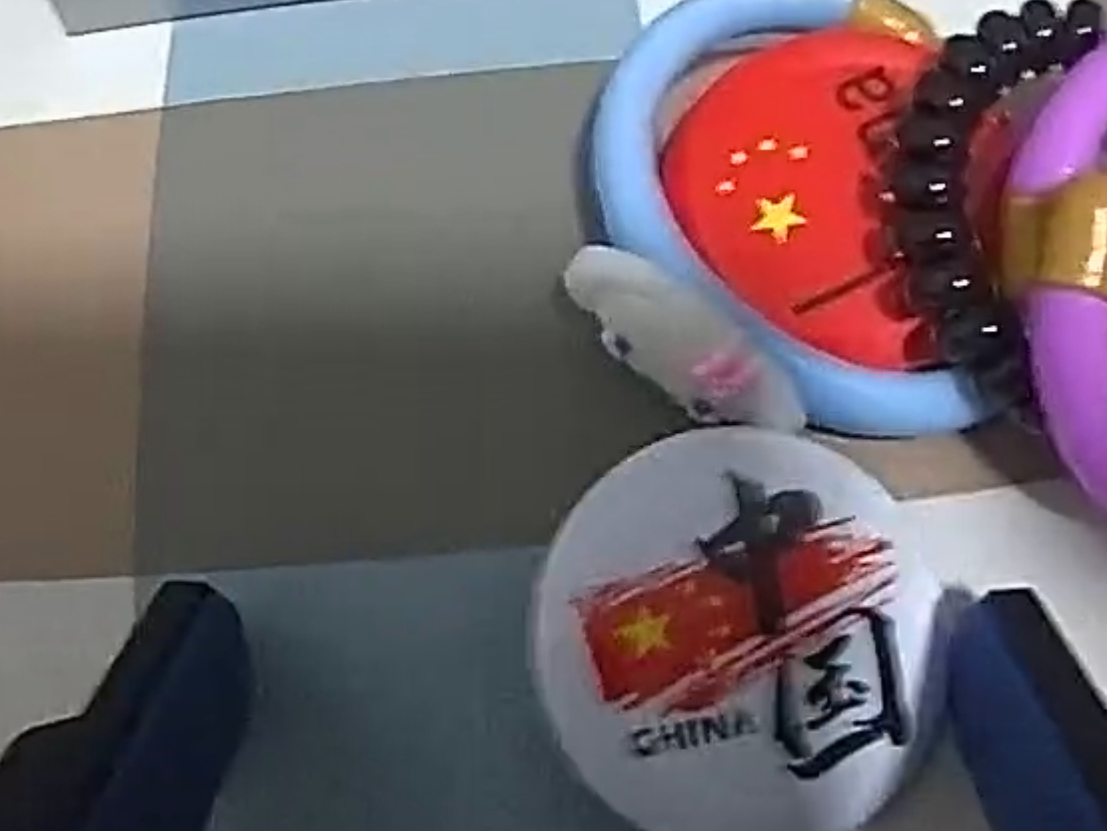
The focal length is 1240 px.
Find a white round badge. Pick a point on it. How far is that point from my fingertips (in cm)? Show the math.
Where the fingertips would meet: pixel (589, 626), depth: about 13.1 cm
White round badge: pixel (734, 606), depth: about 10.9 cm
Forward = object depth - fingertip depth = 10.9 - 13.1 = -2.2 cm
Right of the fingertips: about 1.3 cm
Down from the fingertips: about -0.8 cm
Straight-line distance = sqrt(forward^2 + right^2 + down^2) = sqrt((-2.2)^2 + 1.3^2 + (-0.8)^2) = 2.7 cm
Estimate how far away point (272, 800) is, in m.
0.111
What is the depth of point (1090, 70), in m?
0.116
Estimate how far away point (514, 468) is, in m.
0.127
